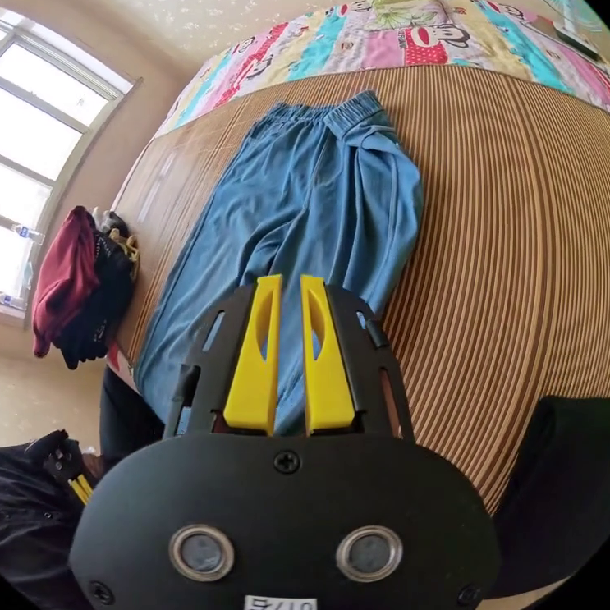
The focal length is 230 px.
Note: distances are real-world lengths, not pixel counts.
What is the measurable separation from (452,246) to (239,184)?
0.373 metres

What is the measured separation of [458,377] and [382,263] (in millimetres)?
151

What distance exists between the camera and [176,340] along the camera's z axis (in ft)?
1.255

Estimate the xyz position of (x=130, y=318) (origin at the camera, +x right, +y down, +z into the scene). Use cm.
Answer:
(-45.0, 4.3, 49.5)

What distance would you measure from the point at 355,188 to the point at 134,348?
0.576 metres

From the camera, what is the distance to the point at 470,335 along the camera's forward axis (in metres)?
0.213

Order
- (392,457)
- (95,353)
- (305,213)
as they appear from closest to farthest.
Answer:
(392,457)
(305,213)
(95,353)

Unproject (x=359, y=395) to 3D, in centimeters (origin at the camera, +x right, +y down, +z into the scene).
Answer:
(1.7, 2.8, 6.8)

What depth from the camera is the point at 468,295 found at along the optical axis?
0.220 meters

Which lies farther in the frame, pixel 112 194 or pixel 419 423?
pixel 112 194

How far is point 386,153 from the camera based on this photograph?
25.7cm

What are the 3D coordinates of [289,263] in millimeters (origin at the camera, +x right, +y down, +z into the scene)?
(-21, -56, 305)

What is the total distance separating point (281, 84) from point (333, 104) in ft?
0.884

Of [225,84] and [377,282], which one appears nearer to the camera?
[377,282]

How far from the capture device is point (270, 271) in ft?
0.998

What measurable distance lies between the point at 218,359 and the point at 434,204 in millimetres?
299

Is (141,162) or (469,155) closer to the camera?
(469,155)

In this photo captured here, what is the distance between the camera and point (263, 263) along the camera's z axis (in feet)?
1.003

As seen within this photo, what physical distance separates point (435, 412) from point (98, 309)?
2.284 ft

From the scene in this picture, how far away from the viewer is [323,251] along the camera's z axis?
289 millimetres

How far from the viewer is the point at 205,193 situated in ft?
1.507

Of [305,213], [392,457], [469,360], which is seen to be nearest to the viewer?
[392,457]

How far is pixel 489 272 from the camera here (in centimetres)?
21.2
